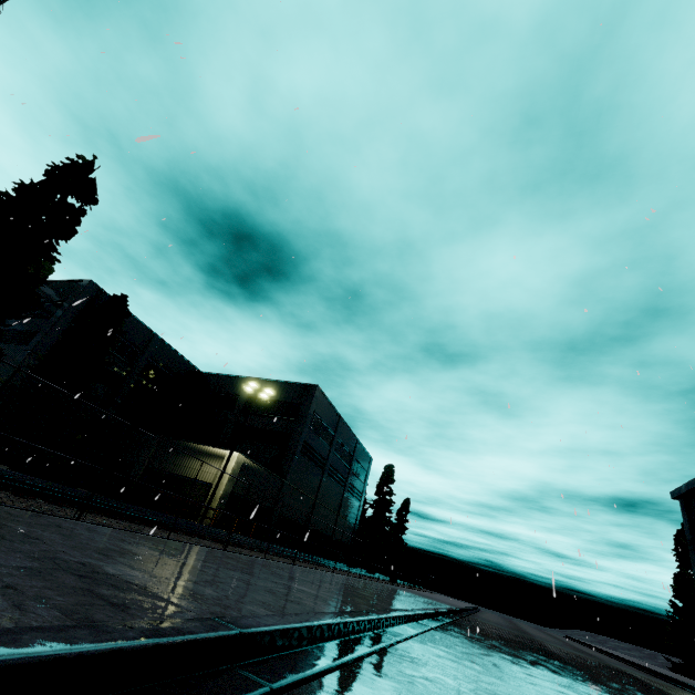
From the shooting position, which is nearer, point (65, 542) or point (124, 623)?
point (124, 623)

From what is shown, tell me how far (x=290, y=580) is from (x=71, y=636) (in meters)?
7.34

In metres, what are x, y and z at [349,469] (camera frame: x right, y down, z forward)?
(0.21, 16.70, 47.59)

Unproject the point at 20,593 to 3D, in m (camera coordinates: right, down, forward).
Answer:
(-2.09, 1.59, 2.26)

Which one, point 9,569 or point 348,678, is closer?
point 9,569

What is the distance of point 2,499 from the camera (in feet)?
21.2

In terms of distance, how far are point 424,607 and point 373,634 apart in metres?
9.72

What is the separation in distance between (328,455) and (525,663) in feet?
109

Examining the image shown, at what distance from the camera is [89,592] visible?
2710 mm

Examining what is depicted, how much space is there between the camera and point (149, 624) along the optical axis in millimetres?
2355

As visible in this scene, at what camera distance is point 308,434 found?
119 ft

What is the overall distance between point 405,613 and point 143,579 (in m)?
7.25

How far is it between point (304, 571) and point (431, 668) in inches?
330

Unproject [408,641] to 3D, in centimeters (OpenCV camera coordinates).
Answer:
(119, 573, 686)

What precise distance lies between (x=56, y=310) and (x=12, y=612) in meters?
36.9

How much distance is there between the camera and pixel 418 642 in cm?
709

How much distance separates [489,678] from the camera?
226 inches

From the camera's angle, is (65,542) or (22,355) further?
(22,355)

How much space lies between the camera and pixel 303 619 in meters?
4.11

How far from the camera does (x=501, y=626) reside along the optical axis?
23.4 m

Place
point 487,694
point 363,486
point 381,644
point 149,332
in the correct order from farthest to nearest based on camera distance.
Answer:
point 363,486 → point 149,332 → point 381,644 → point 487,694

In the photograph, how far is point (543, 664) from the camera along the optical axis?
1001 cm

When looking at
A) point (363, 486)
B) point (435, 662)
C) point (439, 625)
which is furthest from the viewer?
point (363, 486)
